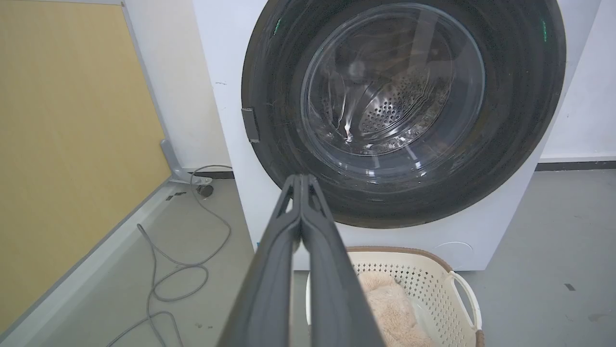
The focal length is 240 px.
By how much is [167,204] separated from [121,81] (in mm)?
529

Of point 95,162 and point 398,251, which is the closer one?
point 398,251

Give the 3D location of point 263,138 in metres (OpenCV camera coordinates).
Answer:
(-0.076, -0.053, 0.423)

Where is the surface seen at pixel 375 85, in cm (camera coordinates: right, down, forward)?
(12.9, -15.3, 43.4)

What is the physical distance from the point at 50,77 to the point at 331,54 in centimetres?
76.1

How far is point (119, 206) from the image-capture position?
833 mm

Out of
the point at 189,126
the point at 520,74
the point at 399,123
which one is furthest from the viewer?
the point at 189,126

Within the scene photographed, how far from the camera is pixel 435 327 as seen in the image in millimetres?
500

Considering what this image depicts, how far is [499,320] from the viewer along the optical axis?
0.523m

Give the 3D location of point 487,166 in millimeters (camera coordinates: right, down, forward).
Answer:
(321, -1, 407)

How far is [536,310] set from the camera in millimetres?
530

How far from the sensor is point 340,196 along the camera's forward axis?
0.480m

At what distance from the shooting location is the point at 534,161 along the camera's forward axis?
435 mm

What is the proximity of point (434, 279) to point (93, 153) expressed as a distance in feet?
3.385

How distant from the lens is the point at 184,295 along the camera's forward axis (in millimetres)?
660

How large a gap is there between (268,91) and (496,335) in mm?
708

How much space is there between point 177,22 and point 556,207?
1.528 meters

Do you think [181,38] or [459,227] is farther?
[181,38]

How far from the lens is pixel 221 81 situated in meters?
0.406

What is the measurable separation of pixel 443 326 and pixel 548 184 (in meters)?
0.879

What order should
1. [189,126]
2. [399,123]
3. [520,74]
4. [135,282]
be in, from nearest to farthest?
[520,74], [399,123], [135,282], [189,126]

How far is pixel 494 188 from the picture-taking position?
415 mm

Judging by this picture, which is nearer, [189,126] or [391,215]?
[391,215]
